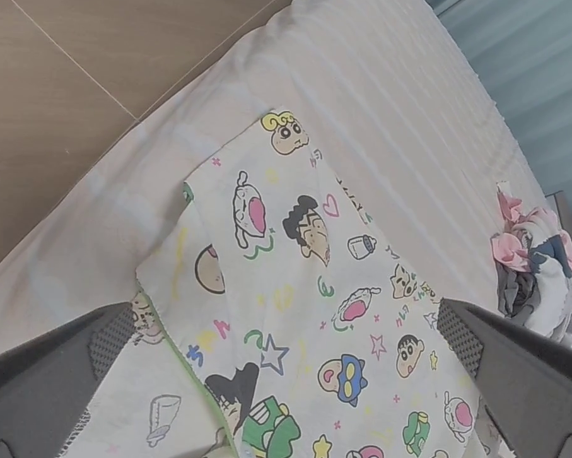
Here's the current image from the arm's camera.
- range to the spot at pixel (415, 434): 30.8 cm
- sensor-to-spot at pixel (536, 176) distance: 151.3 cm
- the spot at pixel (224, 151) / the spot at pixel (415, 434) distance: 33.5 cm
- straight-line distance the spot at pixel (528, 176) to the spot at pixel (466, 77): 50.4 cm
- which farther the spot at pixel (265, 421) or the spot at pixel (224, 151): the spot at pixel (224, 151)
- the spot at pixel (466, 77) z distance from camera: 84.5 cm
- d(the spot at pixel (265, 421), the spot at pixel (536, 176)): 193.3 cm
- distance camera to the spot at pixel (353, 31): 45.8 cm
